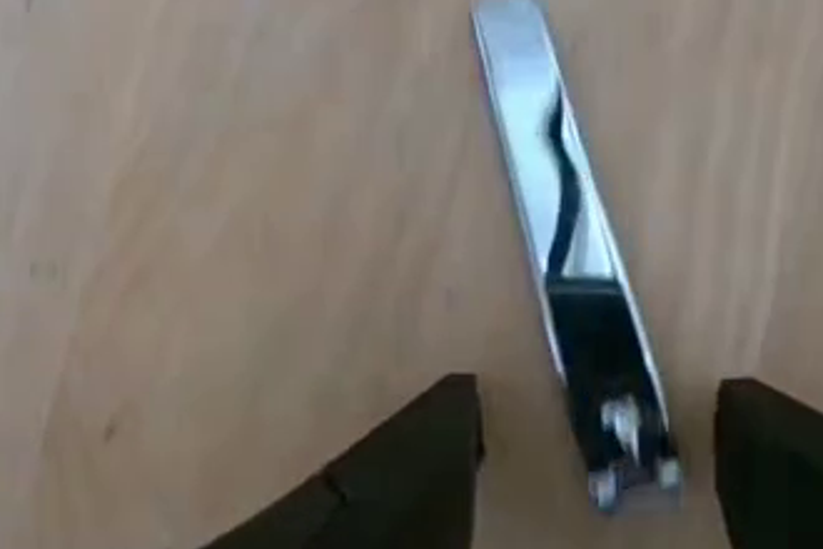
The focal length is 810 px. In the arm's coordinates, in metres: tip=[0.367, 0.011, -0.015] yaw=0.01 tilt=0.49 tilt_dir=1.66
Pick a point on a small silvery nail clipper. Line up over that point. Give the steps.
Small silvery nail clipper: at (567, 240)
Going straight down, the gripper lands at: (590, 401)
Gap right in the picture: about -0.003 m
Gap up in the picture: about 0.019 m
Picture right, in the arm's axes = (cos(yaw), sin(yaw)) = (cos(0.01), sin(0.01)) = (1.000, 0.010)
Picture up, in the arm's axes = (-sin(yaw), cos(yaw)) = (-0.010, 1.000)
Move = gap right * picture right + gap up * picture up = -0.003 * (1.000, 0.010) + 0.019 * (-0.010, 1.000) = (-0.003, 0.019) m
New position = tip + move = (0.367, 0.011) + (-0.003, 0.019) = (0.364, 0.030) m
Length of the move = sqrt((-0.003)^2 + 0.019^2) = 0.019 m
Lined up before the move (within 0.02 m)? 0.019 < 0.02, so yes
